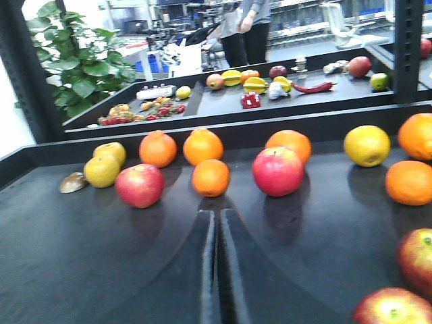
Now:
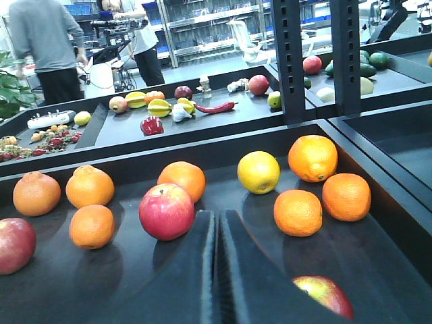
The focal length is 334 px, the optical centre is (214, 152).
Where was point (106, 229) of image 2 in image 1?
[223, 181]
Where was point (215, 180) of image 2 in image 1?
[317, 152]
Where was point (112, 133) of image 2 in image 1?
[212, 106]
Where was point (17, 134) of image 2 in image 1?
[128, 103]
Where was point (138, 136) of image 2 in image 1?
[237, 109]
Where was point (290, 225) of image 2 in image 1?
[403, 193]
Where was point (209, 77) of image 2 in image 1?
[306, 58]
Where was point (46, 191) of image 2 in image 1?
[167, 147]
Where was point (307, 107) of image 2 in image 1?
[419, 88]
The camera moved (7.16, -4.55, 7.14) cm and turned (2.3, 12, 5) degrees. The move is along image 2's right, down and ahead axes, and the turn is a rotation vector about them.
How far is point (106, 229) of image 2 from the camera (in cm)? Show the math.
Match in image 1: (223, 181)
Lens distortion: small
Corrected for the turn = (223, 181) rotated by (-2.3, -12, -5) degrees = (155, 197)
Shift in x = 155 - 106 = 49 px
Pixels from centre = 155 - 214 = -59 px
Depth = (focal length * move right - pixels from centre * move ahead) / shift = (334 * 7.16 - (-59) * 7.14) / 49 = (2391.44 - (-421.26)) / 49 = 2812.7 / 49 = 57.4 cm
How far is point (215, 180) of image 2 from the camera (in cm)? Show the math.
Match in image 1: (317, 152)
Lens distortion: small
Corrected for the turn = (317, 152) rotated by (-2.3, -12, -5) degrees = (244, 160)
Shift in x = 244 - 215 = 29 px
Pixels from centre = 244 - 214 = 30 px
Depth = (focal length * move right - pixels from centre * move ahead) / shift = (334 * 7.16 - 30 * 7.14) / 29 = (2391.44 - 214.2) / 29 = 2177.24 / 29 = 75.1 cm
